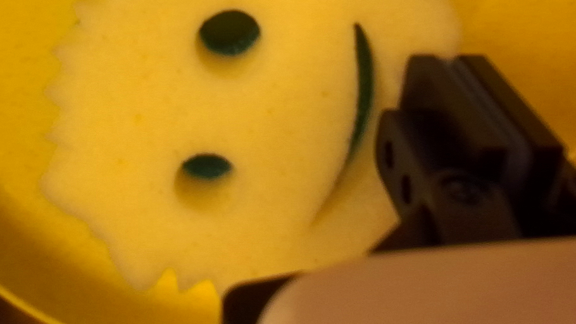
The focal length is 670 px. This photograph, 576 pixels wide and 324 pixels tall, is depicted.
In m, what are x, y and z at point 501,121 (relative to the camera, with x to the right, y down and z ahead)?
(0.039, -0.008, 0.132)

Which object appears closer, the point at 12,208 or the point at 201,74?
the point at 201,74

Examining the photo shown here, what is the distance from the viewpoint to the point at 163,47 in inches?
6.15

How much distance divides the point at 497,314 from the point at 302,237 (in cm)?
10.1

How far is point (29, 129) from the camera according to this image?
189 millimetres

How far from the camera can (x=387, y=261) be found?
82 millimetres

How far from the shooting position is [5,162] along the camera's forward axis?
0.191 m

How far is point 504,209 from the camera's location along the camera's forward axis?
0.376 feet

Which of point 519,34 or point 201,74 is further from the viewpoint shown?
point 519,34

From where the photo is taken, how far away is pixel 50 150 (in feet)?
0.634

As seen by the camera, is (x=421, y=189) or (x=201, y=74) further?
(x=201, y=74)

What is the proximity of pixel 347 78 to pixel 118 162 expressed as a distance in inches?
2.34

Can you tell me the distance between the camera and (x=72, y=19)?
177 mm

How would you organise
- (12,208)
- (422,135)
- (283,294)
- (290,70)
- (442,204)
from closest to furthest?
(283,294) → (442,204) → (422,135) → (290,70) → (12,208)

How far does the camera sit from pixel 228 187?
0.175 m

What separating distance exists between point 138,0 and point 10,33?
0.048 m

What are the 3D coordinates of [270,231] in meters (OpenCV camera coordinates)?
(-0.005, 0.018, 0.174)

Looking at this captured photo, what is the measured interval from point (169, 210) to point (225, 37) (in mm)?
46

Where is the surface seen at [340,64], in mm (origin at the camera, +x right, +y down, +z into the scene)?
(12, -23, 162)

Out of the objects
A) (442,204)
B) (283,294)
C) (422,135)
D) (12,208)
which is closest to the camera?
(283,294)

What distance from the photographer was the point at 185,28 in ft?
0.510

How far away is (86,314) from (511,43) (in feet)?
0.499

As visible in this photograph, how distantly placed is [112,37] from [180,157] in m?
0.034
